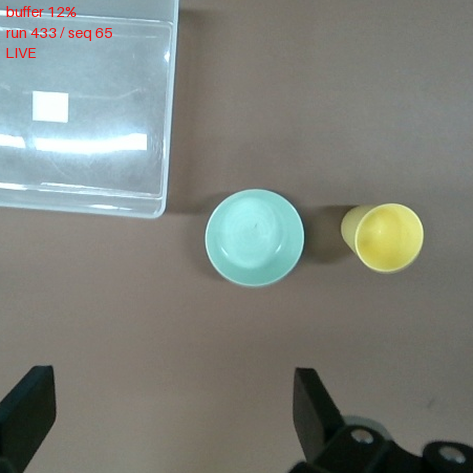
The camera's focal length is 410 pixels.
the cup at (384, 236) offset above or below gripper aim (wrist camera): 1.4 inches up
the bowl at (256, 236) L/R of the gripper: right
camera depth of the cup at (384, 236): 19.8 inches
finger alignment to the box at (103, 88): 4.3 inches to the left, then 8.6 inches up
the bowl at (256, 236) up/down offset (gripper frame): 1.3 inches up
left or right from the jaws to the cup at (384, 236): right
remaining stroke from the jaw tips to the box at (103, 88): 14.3 inches
